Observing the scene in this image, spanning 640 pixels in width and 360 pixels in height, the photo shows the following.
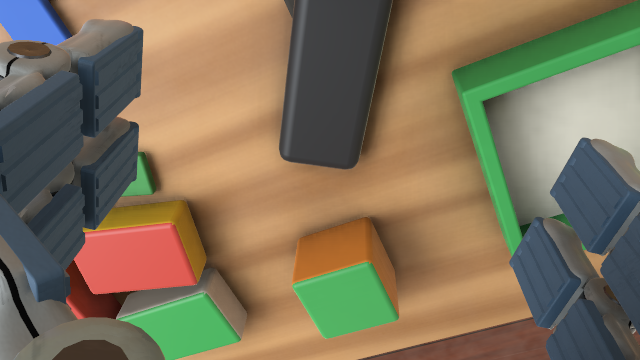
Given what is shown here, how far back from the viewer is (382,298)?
0.319 m

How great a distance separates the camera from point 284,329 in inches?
16.18

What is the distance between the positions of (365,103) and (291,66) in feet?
0.151

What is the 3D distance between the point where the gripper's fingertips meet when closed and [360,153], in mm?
164

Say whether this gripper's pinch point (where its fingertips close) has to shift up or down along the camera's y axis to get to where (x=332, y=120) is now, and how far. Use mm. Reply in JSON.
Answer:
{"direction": "up", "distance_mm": 27}

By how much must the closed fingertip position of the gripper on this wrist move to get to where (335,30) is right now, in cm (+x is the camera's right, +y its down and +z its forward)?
(0.0, -7.0, 11.4)

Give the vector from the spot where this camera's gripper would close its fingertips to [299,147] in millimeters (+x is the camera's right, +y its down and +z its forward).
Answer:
(-20, -13, 153)

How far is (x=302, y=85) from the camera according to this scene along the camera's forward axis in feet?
0.917

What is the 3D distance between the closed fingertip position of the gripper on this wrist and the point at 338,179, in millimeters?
186

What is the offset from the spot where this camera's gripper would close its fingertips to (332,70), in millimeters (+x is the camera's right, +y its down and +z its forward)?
(-1, -52, 126)

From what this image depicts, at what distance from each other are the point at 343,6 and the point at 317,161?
92 millimetres

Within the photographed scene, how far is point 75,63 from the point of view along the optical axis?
10.9cm

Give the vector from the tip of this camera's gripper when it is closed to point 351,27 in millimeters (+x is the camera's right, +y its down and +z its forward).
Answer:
(8, -71, 112)

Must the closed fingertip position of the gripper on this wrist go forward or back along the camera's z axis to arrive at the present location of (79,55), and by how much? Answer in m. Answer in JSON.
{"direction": "back", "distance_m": 0.040}

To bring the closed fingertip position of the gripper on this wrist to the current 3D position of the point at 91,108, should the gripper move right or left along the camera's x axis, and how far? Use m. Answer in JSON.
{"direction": "left", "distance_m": 0.059}

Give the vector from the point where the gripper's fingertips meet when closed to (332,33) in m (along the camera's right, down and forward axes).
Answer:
(-0.001, -0.069, 0.115)

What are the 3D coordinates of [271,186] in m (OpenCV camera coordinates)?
(-0.032, 0.004, 0.339)

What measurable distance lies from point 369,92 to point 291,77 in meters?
0.044

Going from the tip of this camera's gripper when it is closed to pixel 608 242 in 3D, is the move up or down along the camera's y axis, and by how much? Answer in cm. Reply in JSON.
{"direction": "down", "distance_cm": 2.2}

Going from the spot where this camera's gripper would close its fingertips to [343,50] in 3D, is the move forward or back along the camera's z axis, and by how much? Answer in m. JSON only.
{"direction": "forward", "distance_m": 0.119}
